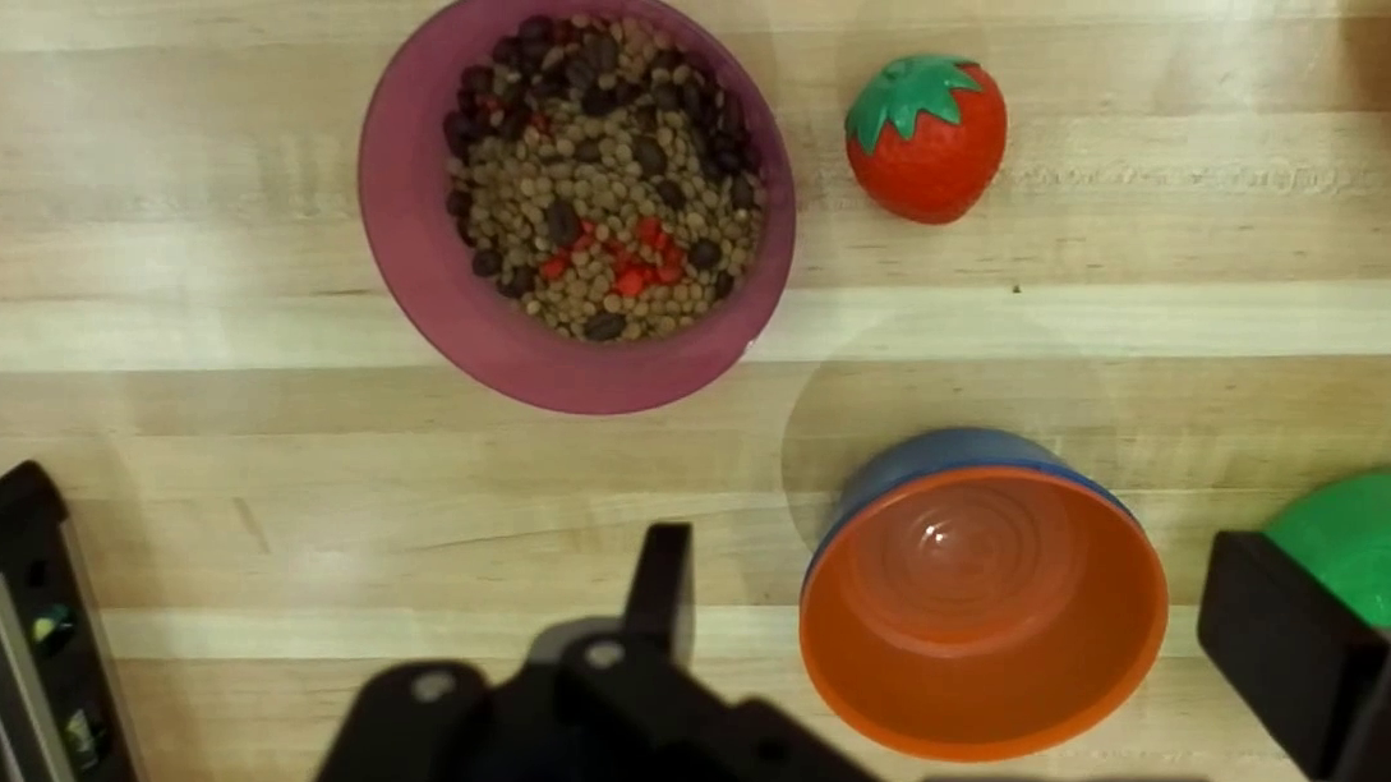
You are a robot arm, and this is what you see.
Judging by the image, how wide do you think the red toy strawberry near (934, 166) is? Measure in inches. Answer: Looks like 1.7 in.
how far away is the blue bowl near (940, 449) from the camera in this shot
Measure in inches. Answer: It's roughly 12.2 in from the lens.
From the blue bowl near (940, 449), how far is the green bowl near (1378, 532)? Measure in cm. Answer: The distance is about 14.7 cm.
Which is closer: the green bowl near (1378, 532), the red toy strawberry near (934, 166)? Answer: Pretty sure it's the red toy strawberry.
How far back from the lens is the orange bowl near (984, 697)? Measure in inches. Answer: I'd say 13.6 in.
